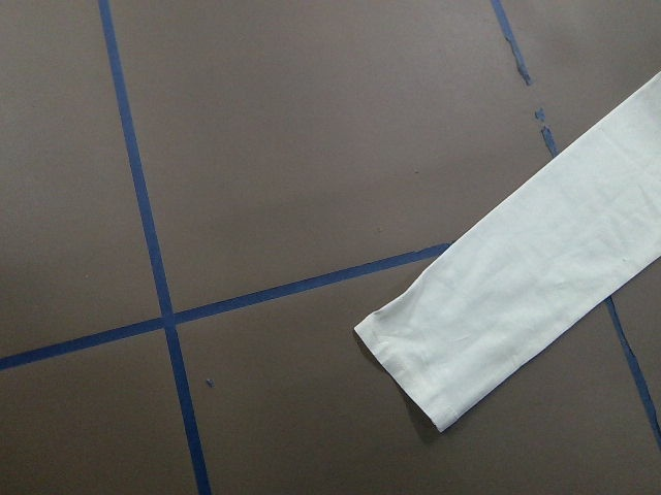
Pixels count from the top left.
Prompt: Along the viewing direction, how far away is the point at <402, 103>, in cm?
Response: 48.2 centimetres

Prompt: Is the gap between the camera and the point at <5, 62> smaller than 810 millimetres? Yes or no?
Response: yes

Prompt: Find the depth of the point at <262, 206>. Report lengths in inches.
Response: 17.6 inches

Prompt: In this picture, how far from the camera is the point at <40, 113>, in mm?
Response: 450 millimetres

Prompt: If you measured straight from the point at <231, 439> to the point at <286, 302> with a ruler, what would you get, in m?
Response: 0.124 metres

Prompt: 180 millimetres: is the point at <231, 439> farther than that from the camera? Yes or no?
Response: yes

